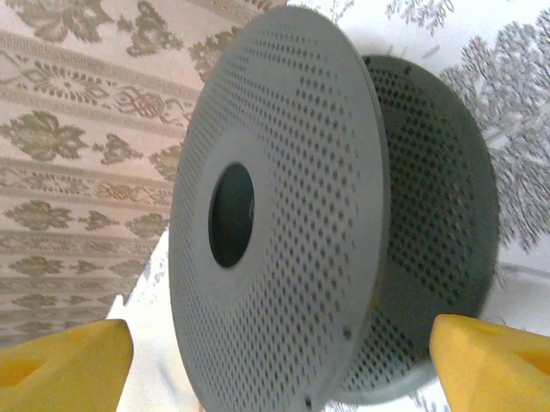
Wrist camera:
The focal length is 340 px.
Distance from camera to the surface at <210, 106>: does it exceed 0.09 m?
Yes.
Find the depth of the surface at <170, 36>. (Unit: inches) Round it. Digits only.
11
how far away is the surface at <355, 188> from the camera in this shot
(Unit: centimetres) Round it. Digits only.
10
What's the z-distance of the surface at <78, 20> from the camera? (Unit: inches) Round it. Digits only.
10
